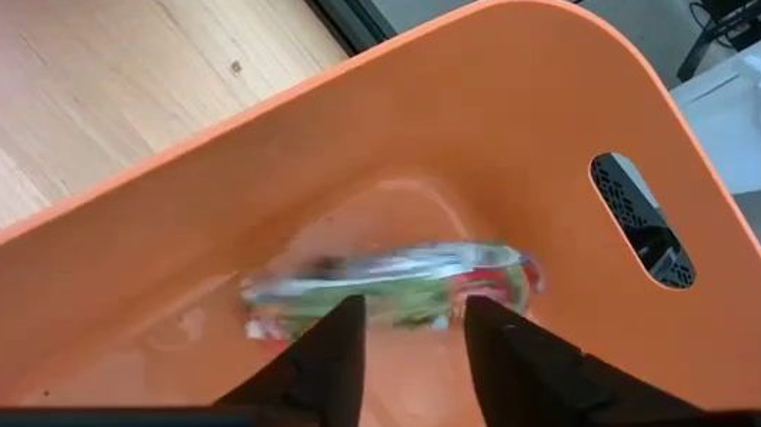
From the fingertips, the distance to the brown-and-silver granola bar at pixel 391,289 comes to 10.1 cm.
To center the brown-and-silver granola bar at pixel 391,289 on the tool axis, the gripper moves 0.2 cm to the left and 4.2 cm down.
